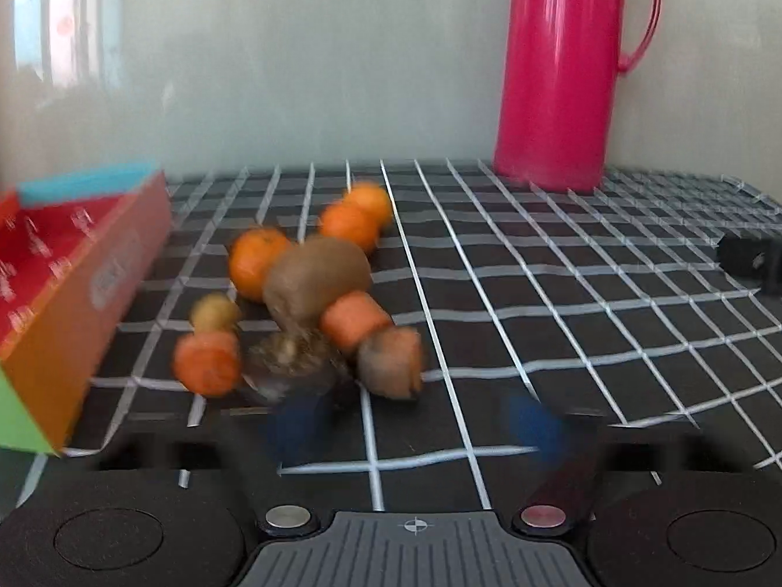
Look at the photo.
Query: The spot occupied by the small yellowish fruit at [214, 312] is where the open box at [85, 286] needs to end up; what move in the camera's left/right, up/down and forward/back directions gets it there? [inches]
Result: 2.7 inches right / 0.5 inches down / 1.0 inches forward
Query: With the open box at [85, 286] as the goal, is the required motion of the brown kiwi at [318, 280] to the left or to the right in the image?
Result: left
